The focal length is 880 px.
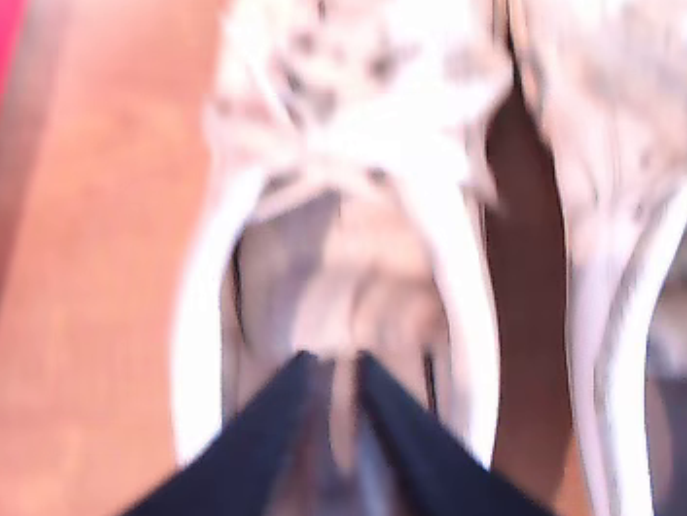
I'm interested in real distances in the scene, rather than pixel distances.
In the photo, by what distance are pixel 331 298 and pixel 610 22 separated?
0.351ft

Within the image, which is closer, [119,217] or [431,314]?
[431,314]

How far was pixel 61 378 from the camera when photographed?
1.047 ft

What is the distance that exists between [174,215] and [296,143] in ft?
0.32

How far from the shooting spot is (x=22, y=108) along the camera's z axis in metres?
0.35

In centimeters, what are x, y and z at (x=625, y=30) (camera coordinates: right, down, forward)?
(7.4, -6.0, 23.1)

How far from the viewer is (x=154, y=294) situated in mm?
319

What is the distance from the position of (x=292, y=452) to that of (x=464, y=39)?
189mm

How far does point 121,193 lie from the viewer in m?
0.33

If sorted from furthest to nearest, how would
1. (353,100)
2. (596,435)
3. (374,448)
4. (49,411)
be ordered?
(49,411) > (353,100) > (596,435) > (374,448)

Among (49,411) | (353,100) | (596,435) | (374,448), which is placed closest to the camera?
(374,448)

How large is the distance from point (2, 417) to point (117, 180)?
3.72 inches

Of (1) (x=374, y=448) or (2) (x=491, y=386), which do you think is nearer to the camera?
(1) (x=374, y=448)

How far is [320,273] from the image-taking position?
254mm

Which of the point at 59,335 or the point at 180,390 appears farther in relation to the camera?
the point at 59,335

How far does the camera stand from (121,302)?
321 millimetres

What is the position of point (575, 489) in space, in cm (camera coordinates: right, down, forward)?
(7.1, 7.1, 28.1)

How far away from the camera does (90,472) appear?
31.0 centimetres

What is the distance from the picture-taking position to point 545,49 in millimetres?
248

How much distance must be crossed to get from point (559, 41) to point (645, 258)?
0.07 meters

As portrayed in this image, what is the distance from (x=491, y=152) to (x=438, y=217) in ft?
0.30

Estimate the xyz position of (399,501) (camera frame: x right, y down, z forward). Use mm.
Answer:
(6, 25, 95)

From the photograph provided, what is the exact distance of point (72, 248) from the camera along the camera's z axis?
0.33m
